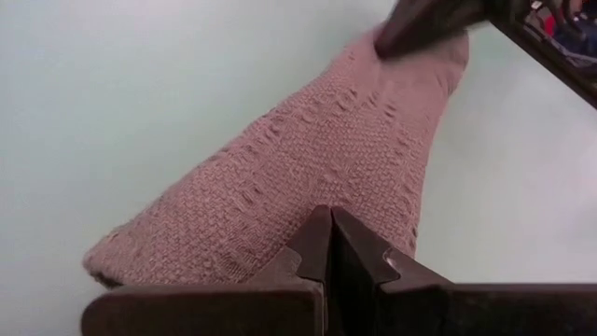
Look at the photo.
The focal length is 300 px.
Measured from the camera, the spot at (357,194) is 111 mm away.
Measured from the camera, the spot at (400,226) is 110 mm away.
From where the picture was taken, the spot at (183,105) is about 155 mm away.
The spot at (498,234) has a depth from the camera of 198 mm.
